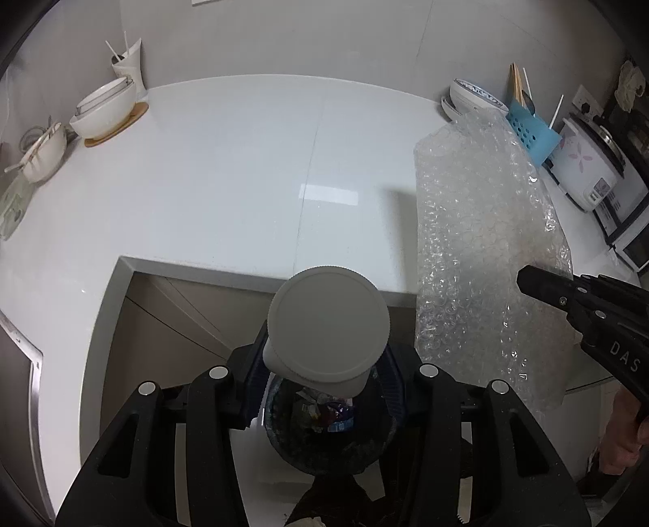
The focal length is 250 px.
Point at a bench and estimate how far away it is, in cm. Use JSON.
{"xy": [223, 174], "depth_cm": 28.1}
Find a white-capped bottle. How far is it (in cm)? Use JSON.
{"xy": [327, 328], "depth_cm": 6.8}
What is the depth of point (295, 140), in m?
0.327
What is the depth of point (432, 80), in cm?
44.7
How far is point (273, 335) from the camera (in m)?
0.069
